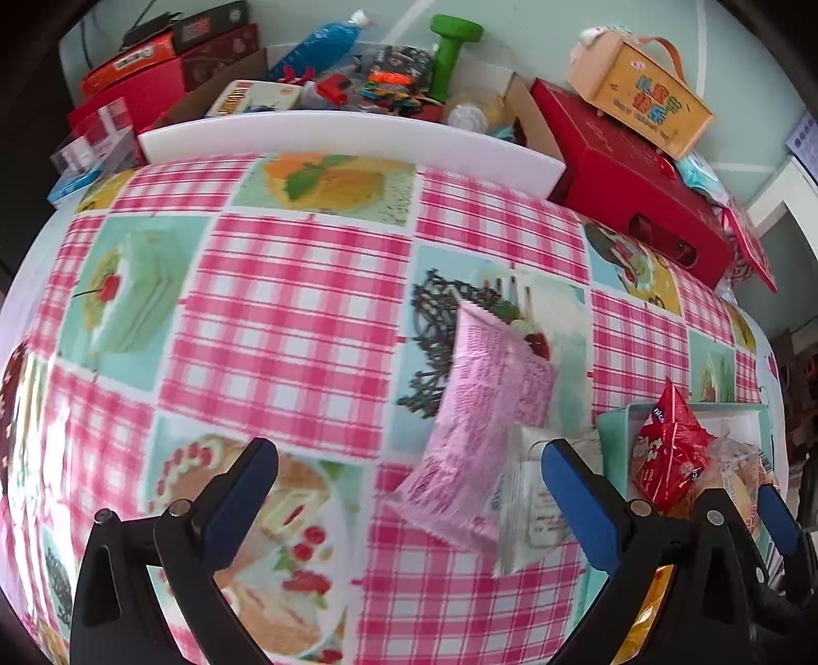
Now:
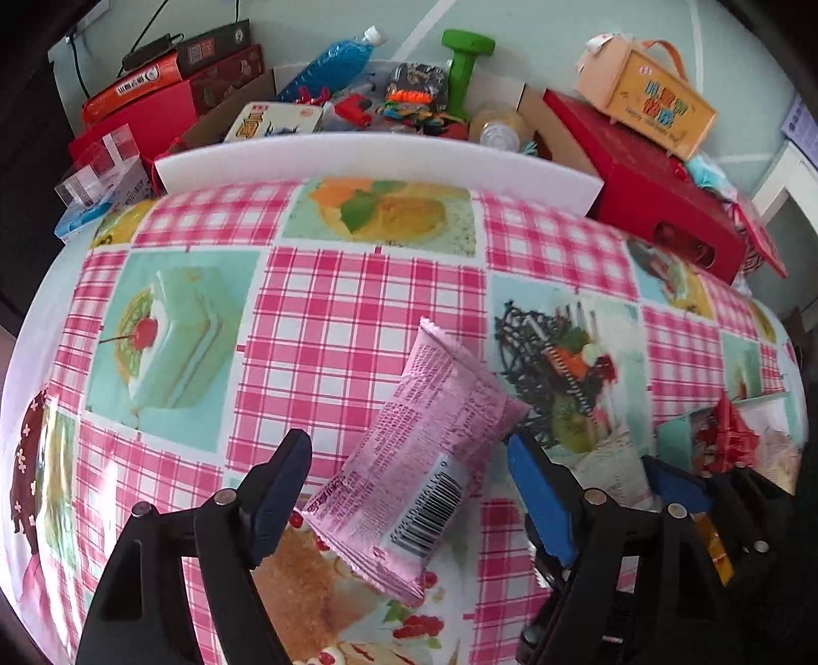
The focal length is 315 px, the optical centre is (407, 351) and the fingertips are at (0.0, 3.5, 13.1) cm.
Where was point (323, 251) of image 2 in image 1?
[263, 218]
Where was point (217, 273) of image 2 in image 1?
[172, 236]
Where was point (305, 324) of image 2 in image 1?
[238, 282]
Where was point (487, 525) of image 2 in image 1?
[381, 489]
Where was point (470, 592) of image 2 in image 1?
[359, 556]
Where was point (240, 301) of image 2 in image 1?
[187, 261]
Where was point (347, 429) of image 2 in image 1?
[258, 378]
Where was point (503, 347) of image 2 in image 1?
[419, 313]
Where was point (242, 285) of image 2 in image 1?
[191, 247]
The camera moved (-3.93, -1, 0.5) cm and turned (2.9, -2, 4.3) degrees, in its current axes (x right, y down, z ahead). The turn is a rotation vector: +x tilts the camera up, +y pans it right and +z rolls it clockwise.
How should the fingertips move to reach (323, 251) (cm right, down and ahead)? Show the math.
In image 1: (263, 218)
Lens distortion: too large to triangulate
Estimated depth ≈ 16.4 cm
Right of the camera ≈ -4.7 cm
Down from the camera ≈ -5.5 cm
From the fingertips = (right, down, depth) − fingertips = (-4.7, -5.5, 16.4) − (0.0, 3.5, 13.1) = (-4.7, -9.0, 3.3) cm
Is that point where the fingertips would close? no
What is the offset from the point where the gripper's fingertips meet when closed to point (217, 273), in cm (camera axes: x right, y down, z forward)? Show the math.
In image 1: (172, 236)
Lens distortion: too large to triangulate
Estimated depth ≈ 15.4 cm
Right of the camera ≈ -11.1 cm
Down from the camera ≈ -4.5 cm
From the fingertips = (right, down, depth) − fingertips = (-11.1, -4.5, 15.4) − (0.0, 3.5, 13.1) = (-11.1, -8.0, 2.3) cm
Is that point where the fingertips would close? no
